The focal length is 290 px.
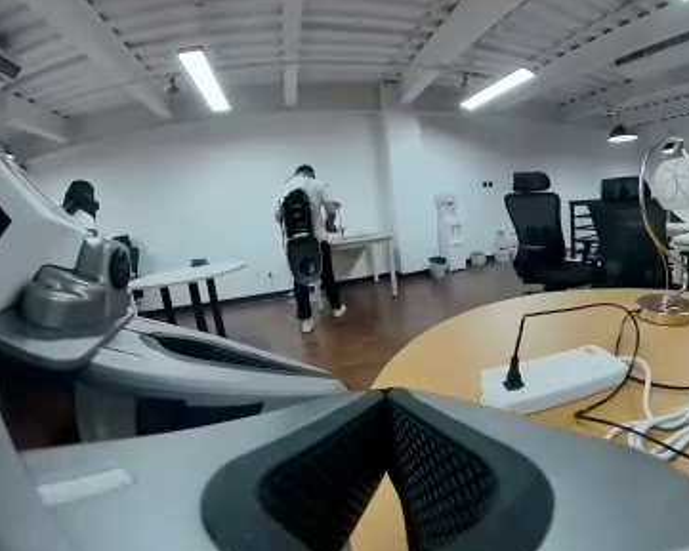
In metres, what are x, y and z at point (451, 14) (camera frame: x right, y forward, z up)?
(0.924, 1.964, 2.474)

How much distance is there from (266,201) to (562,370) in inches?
150.59

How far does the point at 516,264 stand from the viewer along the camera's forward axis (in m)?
1.838

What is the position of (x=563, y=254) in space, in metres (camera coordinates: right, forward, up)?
(1.640, 1.780, 0.135)

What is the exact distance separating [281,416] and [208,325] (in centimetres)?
344.3

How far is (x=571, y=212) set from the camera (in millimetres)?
3284

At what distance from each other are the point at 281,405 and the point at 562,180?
582.4 centimetres

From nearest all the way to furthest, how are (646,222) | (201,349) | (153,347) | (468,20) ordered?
(153,347)
(201,349)
(646,222)
(468,20)

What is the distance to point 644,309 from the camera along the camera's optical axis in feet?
1.428

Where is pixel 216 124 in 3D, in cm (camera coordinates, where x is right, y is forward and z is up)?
(-175.1, 344.7, 194.7)

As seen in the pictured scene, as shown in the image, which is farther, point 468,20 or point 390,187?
point 390,187

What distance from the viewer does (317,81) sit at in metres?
3.386

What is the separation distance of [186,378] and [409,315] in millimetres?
2833

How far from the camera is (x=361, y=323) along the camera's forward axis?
280.4cm

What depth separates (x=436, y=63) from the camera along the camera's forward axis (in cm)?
254.9

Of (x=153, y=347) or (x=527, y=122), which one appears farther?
(x=527, y=122)

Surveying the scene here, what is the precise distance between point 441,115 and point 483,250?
2.253 m

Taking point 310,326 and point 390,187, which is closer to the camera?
point 310,326

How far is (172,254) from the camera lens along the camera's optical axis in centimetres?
370.8

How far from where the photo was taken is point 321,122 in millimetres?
3615

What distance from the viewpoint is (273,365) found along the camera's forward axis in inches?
5.16

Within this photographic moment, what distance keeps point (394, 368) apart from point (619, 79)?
18.100 ft

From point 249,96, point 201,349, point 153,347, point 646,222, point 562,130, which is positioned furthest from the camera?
point 562,130
